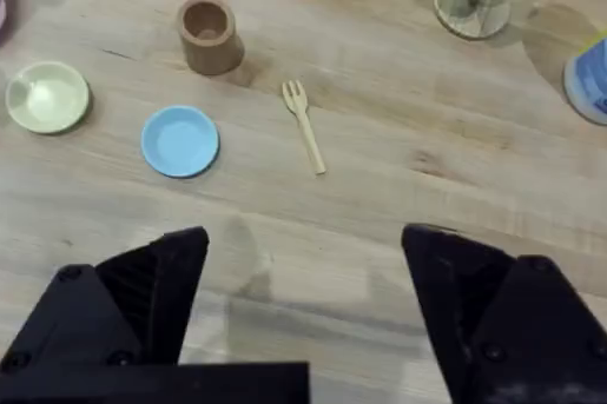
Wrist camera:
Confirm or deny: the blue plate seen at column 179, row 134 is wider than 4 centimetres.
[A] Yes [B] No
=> A
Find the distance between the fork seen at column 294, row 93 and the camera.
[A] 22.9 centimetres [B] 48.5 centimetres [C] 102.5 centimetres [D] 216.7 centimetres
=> B
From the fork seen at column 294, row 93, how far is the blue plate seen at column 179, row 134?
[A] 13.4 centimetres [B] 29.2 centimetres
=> A
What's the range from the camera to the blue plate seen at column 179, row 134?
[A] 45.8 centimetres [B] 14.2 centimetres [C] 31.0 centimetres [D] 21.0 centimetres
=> A
